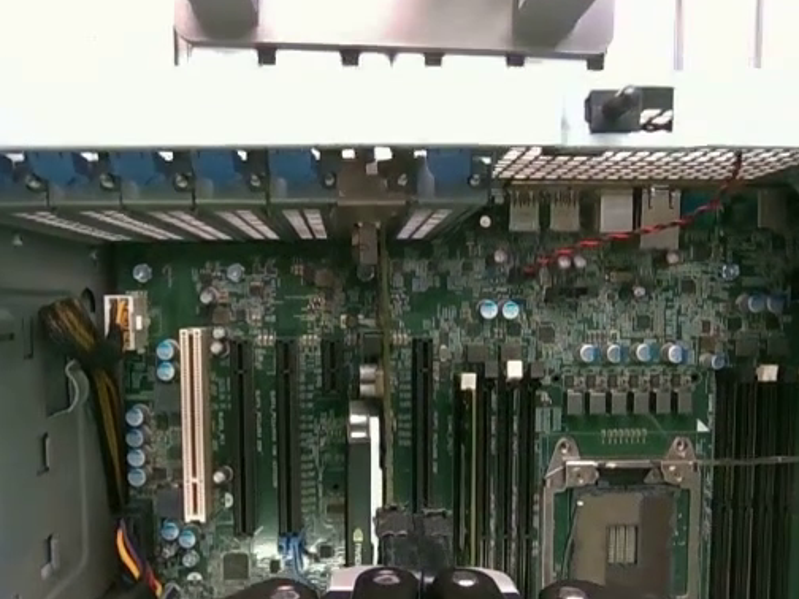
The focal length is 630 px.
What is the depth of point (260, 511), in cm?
29.0
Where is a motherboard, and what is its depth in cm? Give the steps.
Location: (555, 398)
Opposite edges: (127, 398), (796, 407)
Apparent size = sqrt((796 - 127)^2 + (407 - 398)^2) = 669 px
Actual size ≈ 31.4 cm
Distance from the camera = focal length * actual size / apparent size = 630 * 31.4 / 669 = 29.6 cm
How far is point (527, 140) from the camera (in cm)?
13.5
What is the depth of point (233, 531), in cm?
28.8
